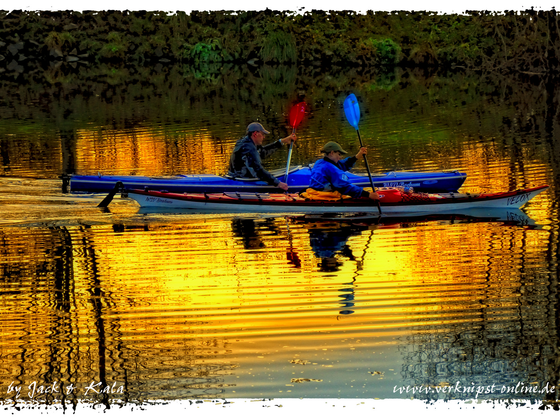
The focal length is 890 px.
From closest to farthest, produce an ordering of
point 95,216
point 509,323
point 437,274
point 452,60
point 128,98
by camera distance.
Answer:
point 509,323, point 437,274, point 95,216, point 128,98, point 452,60

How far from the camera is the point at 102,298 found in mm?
10187

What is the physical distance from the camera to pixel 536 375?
779 cm

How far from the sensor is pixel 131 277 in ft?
36.2

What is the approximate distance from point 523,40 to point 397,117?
1894cm

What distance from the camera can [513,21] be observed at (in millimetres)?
48532

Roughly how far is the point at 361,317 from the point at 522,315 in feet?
5.62

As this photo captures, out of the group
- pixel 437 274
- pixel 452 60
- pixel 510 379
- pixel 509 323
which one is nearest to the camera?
pixel 510 379

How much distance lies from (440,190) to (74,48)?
4898 cm

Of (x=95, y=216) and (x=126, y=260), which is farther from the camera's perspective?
(x=95, y=216)

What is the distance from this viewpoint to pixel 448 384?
7.56m

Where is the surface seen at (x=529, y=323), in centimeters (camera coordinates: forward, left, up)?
(915, -257, -116)

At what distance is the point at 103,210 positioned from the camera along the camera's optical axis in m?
15.8

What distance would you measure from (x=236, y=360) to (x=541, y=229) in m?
7.29

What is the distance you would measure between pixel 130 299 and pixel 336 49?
51566 mm

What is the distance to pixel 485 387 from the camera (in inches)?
295

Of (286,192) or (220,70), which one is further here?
(220,70)

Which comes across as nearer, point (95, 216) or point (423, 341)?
point (423, 341)

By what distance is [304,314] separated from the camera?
9.39 m

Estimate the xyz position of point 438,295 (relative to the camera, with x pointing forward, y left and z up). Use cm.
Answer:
(1016, -181, -98)

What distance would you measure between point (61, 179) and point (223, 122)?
11.9 metres

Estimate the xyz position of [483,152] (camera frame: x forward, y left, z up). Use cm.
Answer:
(2307, -529, 150)

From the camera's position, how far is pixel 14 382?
7.65m
